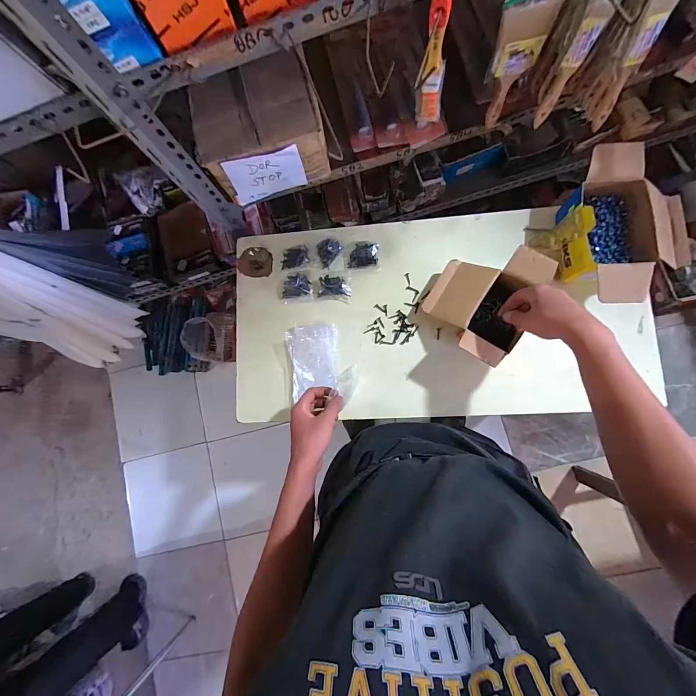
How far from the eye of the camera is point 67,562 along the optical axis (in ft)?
4.693

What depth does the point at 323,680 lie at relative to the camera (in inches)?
6.81

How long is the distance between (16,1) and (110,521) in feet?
5.874

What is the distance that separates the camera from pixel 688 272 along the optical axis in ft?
3.999

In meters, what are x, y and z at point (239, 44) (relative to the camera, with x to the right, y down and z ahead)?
(-0.133, -0.371, 0.410)

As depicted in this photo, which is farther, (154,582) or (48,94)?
(154,582)

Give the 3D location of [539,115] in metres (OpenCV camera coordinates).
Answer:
(0.332, -0.401, 0.580)

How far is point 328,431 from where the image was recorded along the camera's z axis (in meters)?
0.511

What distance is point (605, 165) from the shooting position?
1.827 ft

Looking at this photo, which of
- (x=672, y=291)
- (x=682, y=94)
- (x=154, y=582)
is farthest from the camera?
(x=154, y=582)

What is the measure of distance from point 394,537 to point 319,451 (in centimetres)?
24.0

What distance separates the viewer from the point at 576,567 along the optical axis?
243 millimetres

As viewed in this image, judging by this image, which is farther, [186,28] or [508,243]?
[508,243]

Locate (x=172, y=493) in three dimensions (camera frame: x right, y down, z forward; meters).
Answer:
(-0.777, 0.642, 1.481)

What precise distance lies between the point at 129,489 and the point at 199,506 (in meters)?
0.293

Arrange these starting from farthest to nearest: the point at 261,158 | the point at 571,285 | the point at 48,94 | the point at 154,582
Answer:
the point at 154,582
the point at 571,285
the point at 261,158
the point at 48,94

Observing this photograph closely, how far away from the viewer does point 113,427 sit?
5.001 feet

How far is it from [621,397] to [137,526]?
1728mm

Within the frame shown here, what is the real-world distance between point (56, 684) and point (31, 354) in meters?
1.331

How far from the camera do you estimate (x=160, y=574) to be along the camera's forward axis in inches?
54.72

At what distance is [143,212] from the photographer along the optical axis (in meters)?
0.951

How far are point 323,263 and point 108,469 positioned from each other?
4.959 ft

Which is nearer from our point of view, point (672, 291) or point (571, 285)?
point (571, 285)
